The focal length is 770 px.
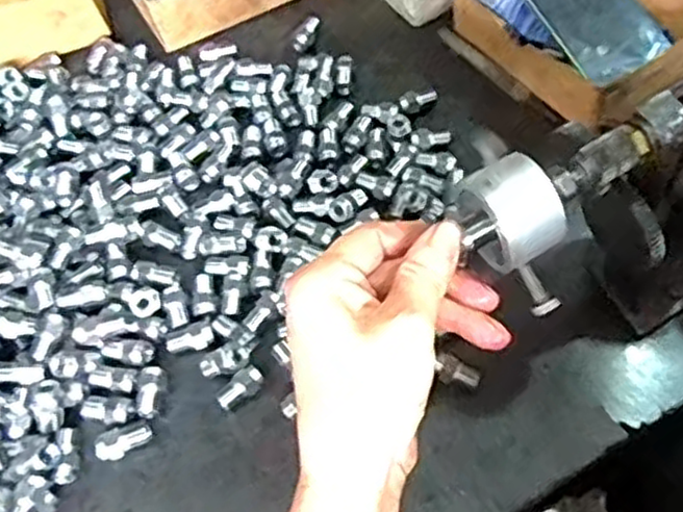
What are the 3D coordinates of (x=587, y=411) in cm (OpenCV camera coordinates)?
(14.9, 9.4, 45.7)

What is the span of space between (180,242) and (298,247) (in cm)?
8.3

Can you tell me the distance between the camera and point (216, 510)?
1.536 feet

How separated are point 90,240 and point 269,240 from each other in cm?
11.9

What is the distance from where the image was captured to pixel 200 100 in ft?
2.00

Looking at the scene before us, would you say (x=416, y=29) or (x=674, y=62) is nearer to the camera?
(x=674, y=62)

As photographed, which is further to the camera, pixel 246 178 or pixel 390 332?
pixel 246 178

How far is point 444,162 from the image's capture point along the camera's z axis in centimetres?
54.5

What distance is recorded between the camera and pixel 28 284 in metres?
0.52

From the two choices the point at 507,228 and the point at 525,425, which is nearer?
the point at 507,228

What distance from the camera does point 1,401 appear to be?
471 mm

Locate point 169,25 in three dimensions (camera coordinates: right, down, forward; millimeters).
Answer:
(-137, -186, 628)

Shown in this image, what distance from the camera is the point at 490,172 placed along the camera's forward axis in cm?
32.8

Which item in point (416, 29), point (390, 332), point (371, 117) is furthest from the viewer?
point (416, 29)

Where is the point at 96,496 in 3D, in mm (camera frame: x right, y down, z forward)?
(-142, 140, 473)

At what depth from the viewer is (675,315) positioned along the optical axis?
0.48m

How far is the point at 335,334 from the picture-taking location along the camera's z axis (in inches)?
11.77

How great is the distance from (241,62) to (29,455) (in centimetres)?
32.5

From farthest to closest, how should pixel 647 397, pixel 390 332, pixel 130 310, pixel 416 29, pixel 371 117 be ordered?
pixel 416 29
pixel 371 117
pixel 130 310
pixel 647 397
pixel 390 332

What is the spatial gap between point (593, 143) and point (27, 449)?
1.195ft

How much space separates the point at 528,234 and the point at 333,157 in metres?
0.26

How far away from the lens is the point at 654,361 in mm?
463

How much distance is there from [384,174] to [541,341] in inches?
6.43
